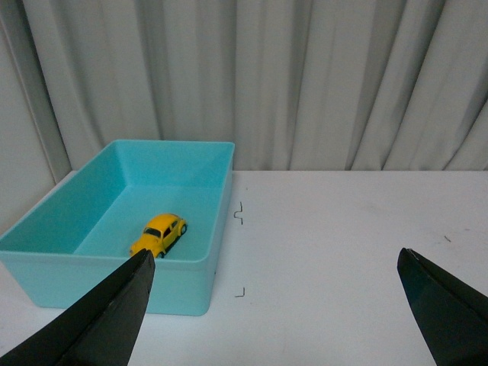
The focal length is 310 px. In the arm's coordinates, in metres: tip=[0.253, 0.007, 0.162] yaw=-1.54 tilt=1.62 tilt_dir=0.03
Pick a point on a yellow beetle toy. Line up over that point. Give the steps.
Yellow beetle toy: pixel (158, 234)
Where the gripper would land: below the picture
Offset right in the picture ≈ -0.122 m
Offset up in the picture ≈ 0.264 m
Picture right, in the arm's axes = (cos(yaw), sin(yaw)) = (cos(-1.54), sin(-1.54)) = (0.031, -1.000)
Picture up, in the arm's axes = (-sin(yaw), cos(yaw)) = (1.000, 0.031)
Move = offset right × picture right + offset up × picture up = -0.122 × (0.031, -1.000) + 0.264 × (1.000, 0.031) = (0.260, 0.130) m
Target = tip + move = (0.253, 0.007) + (0.260, 0.130) = (0.513, 0.137) m
Distance to move = √(0.260² + 0.130²) = 0.291 m
Lined up to begin with (within 0.02 m)? 0.291 ≥ 0.02, so no
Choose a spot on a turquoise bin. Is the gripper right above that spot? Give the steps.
Turquoise bin: pixel (194, 284)
Where the gripper would land: below the picture
Offset right in the picture ≈ -0.058 m
Offset up in the picture ≈ 0.163 m
Picture right, in the arm's axes = (cos(yaw), sin(yaw)) = (cos(-1.54), sin(-1.54)) = (0.031, -1.000)
Picture up, in the arm's axes = (-sin(yaw), cos(yaw)) = (1.000, 0.031)
Move = offset right × picture right + offset up × picture up = -0.058 × (0.031, -1.000) + 0.163 × (1.000, 0.031) = (0.161, 0.063) m
Target = tip + move = (0.253, 0.007) + (0.161, 0.063) = (0.414, 0.070) m
Distance to move = √(0.161² + 0.063²) = 0.173 m
Lined up (within 0.02 m)? 0.173 ≥ 0.02, so no
